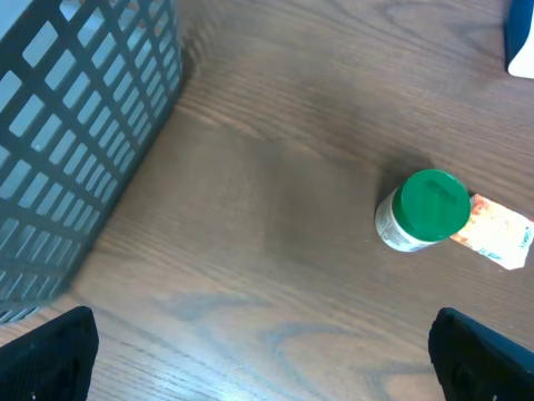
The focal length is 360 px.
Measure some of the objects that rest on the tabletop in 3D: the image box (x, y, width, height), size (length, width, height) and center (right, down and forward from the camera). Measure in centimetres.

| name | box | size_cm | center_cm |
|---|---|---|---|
| green lid jar | [375, 169, 96, 83] | [7.1, 6.1, 8.5] | [15.1, 1.6, 37.4] |

